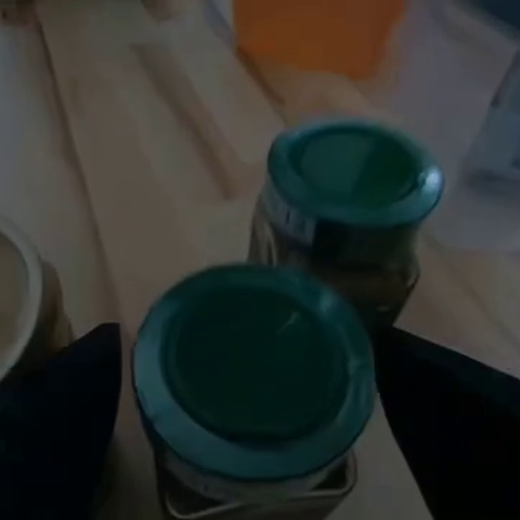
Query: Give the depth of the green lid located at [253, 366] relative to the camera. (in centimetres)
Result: Approximately 8 cm.
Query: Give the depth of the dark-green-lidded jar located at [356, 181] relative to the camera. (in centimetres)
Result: Approximately 12 cm.
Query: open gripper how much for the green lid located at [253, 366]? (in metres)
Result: Looks like 0.04 m.
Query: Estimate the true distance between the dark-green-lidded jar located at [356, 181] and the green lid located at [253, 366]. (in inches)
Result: It's about 2 in.
